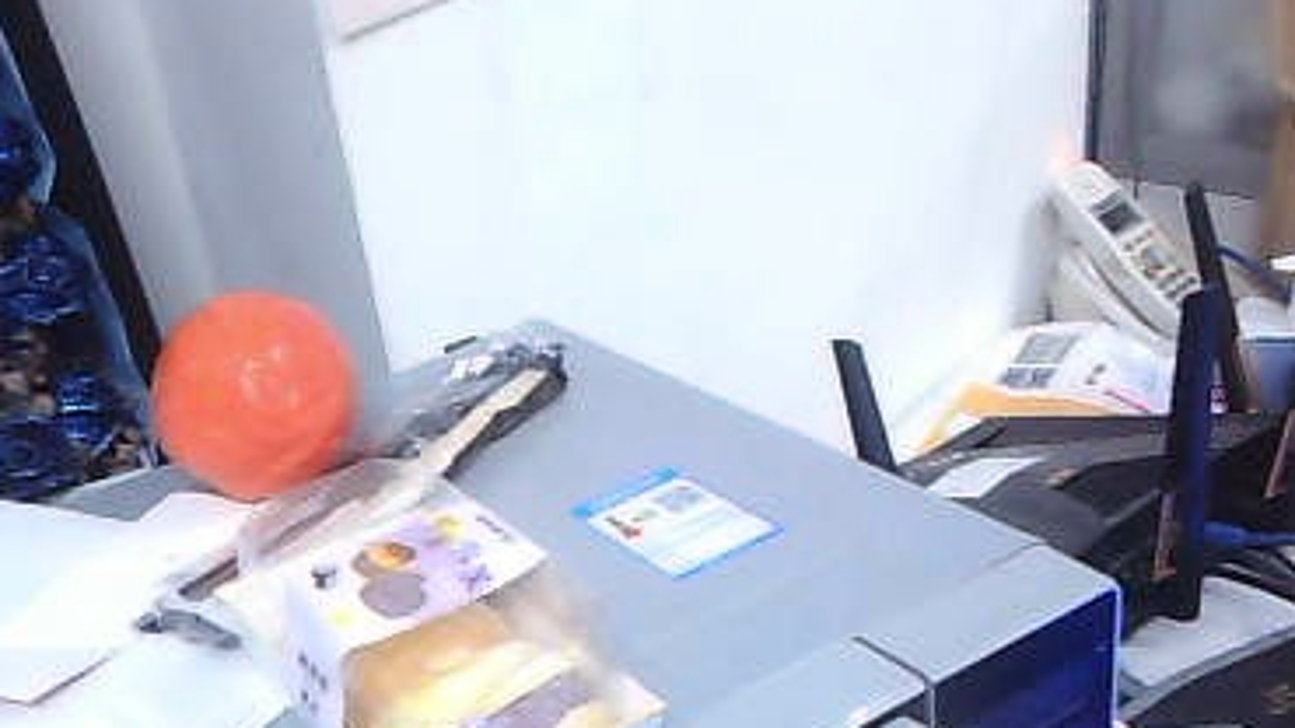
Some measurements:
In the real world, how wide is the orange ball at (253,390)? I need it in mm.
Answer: 78 mm
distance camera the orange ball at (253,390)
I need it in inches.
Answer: 22.5 in
